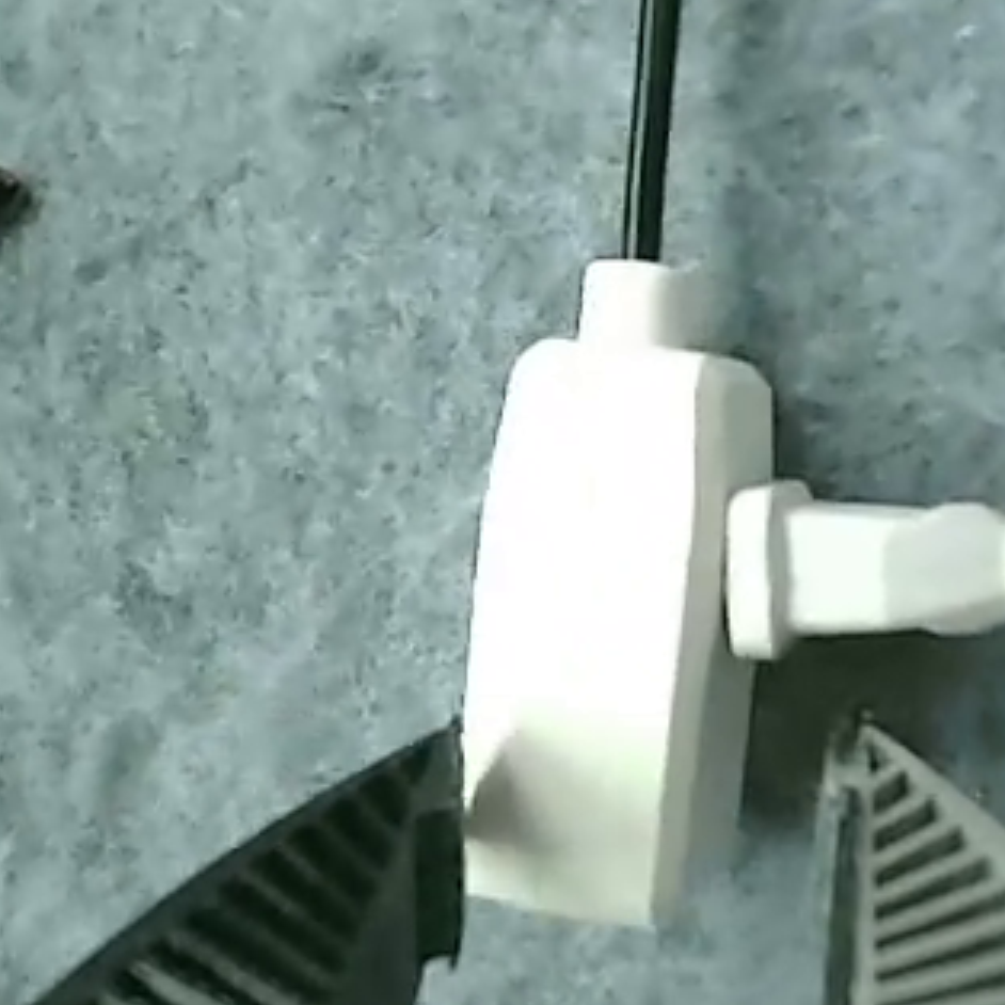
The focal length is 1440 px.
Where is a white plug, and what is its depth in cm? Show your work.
Position in the image: (603, 676)
Edge pixels: (588, 916), (645, 263)
Size in pixels = √((645 − 588)² + (916 − 263)²) = 655 px
Actual size ≈ 5.5 cm
Distance = focal length × actual size ÷ size in pixels = 1440 × 5.5 ÷ 655 = 12.1 cm
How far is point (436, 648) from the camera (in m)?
0.153
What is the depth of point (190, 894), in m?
0.105
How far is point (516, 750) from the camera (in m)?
0.121
